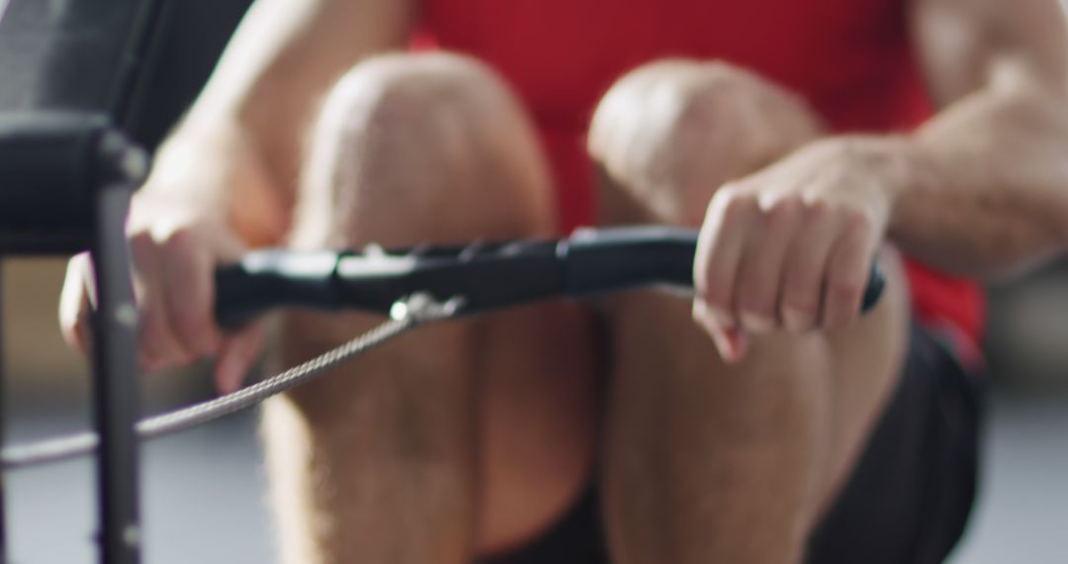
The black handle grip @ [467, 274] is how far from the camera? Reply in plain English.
The distance between the camera and the black handle grip @ [467, 274] comes out to 114 cm.
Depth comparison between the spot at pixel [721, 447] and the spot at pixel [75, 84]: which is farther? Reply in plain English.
Looking at the spot at pixel [721, 447] and the spot at pixel [75, 84], the one further back is the spot at pixel [721, 447].
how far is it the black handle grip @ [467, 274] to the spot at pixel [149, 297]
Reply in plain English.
The direct distance between the black handle grip @ [467, 274] and the spot at pixel [149, 297] works out to 25 cm.
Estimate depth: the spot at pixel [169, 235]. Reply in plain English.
The distance from the camera to the spot at pixel [169, 235] is 126 cm.
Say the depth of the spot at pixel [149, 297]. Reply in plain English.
The camera sees the spot at pixel [149, 297] at a depth of 124 cm.
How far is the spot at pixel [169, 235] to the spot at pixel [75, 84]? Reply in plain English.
The distance of the spot at pixel [169, 235] from the spot at pixel [75, 84] is about 28 cm.
